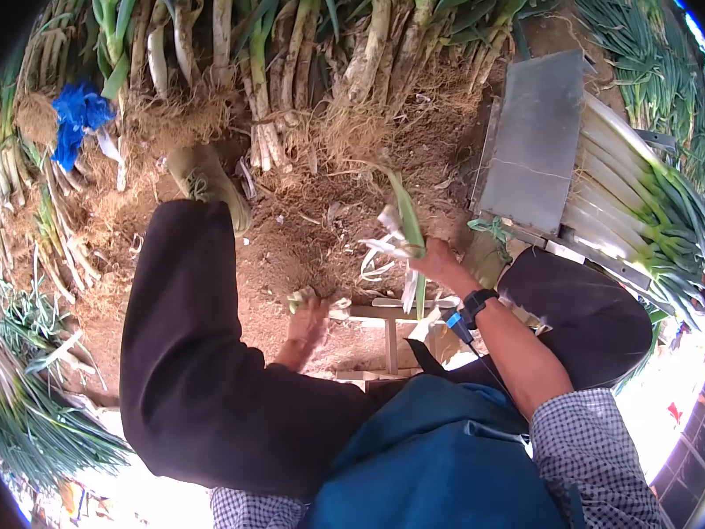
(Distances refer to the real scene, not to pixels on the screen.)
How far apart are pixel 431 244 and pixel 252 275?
0.381 m

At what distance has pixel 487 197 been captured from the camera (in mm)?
394

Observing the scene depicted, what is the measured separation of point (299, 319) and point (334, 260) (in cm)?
14.5

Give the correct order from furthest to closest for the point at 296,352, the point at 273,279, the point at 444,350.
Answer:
the point at 444,350 → the point at 273,279 → the point at 296,352

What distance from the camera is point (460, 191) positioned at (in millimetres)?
590

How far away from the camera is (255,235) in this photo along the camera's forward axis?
0.538m

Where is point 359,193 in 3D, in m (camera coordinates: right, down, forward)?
(0.014, -0.145, 0.539)

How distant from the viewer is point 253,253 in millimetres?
551

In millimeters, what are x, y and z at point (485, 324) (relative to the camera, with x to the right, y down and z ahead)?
(204, 91, 373)

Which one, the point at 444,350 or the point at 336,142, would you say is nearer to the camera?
the point at 336,142

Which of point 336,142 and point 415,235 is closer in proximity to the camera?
point 336,142

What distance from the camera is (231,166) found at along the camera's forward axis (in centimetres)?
46.9

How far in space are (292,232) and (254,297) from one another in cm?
17.5

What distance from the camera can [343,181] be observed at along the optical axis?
52.4cm

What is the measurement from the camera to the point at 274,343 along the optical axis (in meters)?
0.643

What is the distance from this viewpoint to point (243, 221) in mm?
479

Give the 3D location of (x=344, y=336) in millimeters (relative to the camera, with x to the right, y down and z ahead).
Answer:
(-21, 186, 682)

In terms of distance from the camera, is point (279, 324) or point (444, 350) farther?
point (444, 350)

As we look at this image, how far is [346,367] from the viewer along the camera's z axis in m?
0.724

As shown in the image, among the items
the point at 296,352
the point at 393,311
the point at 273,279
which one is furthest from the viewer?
the point at 393,311

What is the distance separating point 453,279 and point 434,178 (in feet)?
0.824

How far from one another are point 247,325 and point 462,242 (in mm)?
574

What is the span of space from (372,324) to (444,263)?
291 mm
